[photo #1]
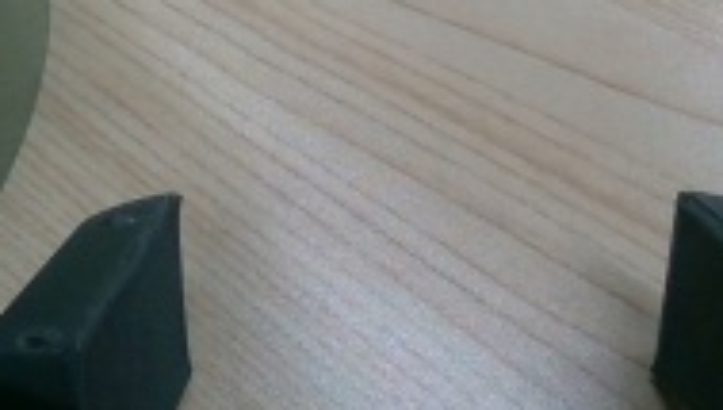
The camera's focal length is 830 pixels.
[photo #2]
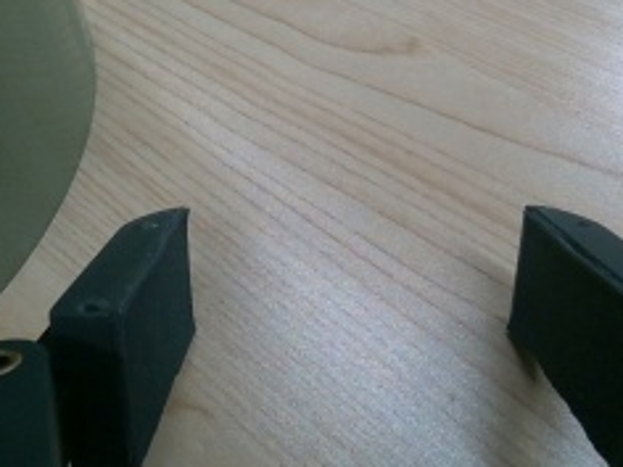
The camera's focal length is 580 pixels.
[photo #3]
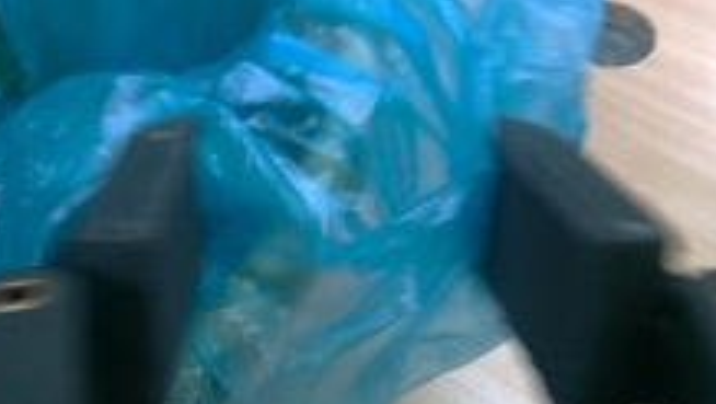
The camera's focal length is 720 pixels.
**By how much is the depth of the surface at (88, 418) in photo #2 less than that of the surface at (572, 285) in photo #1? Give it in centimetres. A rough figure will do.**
5

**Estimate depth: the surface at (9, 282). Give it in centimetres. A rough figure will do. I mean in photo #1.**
11

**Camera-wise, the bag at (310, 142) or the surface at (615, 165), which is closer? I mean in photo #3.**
bag at (310, 142)

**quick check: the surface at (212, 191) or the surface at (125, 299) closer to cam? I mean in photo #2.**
surface at (125, 299)

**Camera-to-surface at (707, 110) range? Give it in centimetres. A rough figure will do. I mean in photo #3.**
36

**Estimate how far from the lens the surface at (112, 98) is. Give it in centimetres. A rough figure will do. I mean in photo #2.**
13

